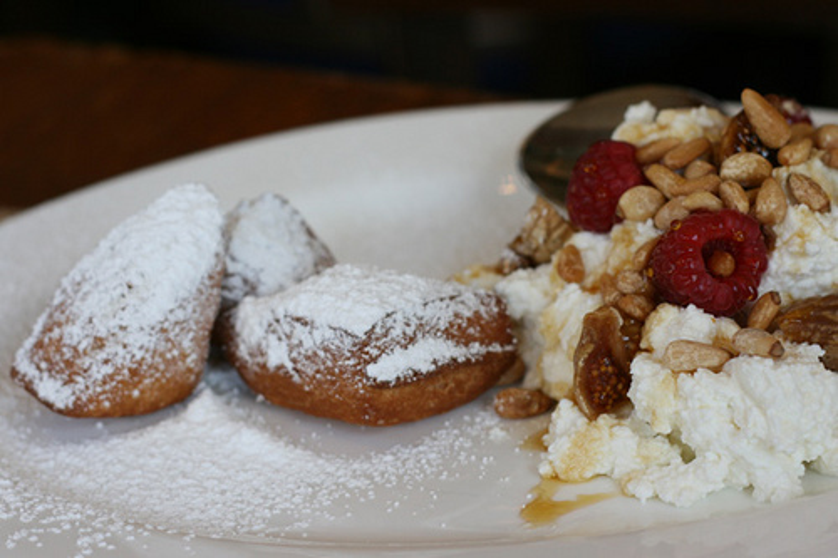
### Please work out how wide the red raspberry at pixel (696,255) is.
1.9 centimetres, roughly.

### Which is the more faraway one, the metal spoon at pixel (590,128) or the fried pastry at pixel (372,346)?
That would be the metal spoon.

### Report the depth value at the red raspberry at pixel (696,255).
Roughly 26.3 centimetres.

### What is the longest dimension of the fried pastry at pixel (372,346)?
5.1 centimetres.

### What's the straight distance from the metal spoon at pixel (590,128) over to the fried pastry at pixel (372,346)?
roughly 9.8 centimetres

